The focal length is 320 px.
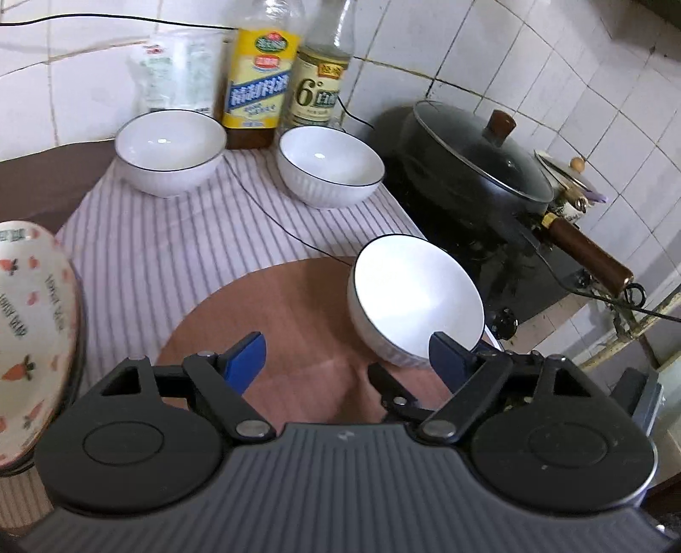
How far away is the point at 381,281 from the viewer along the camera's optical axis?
262mm

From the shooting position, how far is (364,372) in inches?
9.36

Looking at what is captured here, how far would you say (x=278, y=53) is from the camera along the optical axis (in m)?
0.294

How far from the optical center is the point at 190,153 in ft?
1.009

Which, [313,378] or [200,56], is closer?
[313,378]

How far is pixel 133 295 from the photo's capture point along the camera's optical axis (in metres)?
0.212

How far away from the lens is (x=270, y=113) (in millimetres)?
355

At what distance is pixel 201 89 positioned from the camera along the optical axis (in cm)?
31.7

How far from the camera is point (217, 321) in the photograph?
0.225 metres

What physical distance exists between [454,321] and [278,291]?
15.0cm

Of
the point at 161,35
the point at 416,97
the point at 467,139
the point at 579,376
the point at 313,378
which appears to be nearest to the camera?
the point at 579,376

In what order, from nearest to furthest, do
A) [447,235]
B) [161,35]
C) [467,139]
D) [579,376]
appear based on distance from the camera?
1. [579,376]
2. [161,35]
3. [467,139]
4. [447,235]

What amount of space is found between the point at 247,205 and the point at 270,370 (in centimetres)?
17.4

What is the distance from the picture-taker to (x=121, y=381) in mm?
74

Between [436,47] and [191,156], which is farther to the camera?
[436,47]

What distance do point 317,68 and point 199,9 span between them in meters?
0.168

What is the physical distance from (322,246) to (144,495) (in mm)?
282

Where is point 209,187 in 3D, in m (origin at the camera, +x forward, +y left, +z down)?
(0.315, 0.141, -0.082)

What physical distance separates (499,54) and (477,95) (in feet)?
0.344

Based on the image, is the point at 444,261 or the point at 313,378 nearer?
the point at 313,378

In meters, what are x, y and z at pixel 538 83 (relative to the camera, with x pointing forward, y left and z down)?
(0.558, -0.461, -0.425)

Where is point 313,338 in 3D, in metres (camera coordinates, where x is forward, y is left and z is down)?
(0.243, 0.022, 0.057)

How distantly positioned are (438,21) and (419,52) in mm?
64
